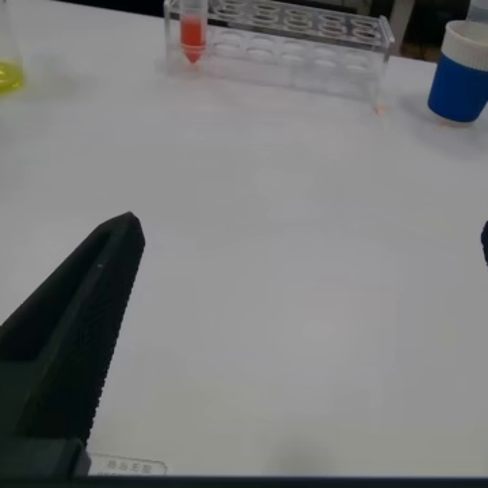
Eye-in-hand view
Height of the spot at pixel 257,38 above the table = 3.3 centimetres
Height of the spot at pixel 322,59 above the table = 2.6 centimetres
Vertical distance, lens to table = 22.5 centimetres
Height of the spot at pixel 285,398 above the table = 0.0 centimetres
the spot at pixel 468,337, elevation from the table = 0.0 centimetres
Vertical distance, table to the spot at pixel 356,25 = 6.1 centimetres
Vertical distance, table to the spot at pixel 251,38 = 3.2 centimetres
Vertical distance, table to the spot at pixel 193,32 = 4.5 centimetres
